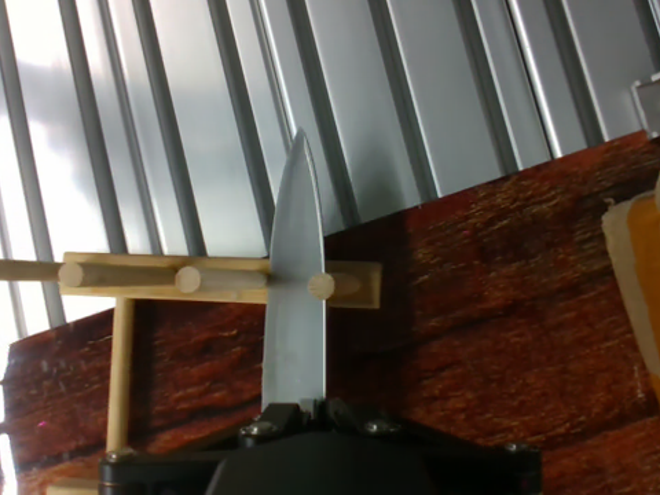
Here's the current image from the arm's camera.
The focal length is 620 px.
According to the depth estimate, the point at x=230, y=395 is 30.8 cm from the camera.
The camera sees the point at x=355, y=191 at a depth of 30.6 cm.
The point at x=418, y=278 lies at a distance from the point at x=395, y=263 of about 1.3 cm.
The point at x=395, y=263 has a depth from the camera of 30.1 cm.
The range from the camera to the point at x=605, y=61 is 29.4 cm.
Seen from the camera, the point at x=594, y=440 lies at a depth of 28.6 cm.
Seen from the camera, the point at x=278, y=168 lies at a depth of 31.1 cm.
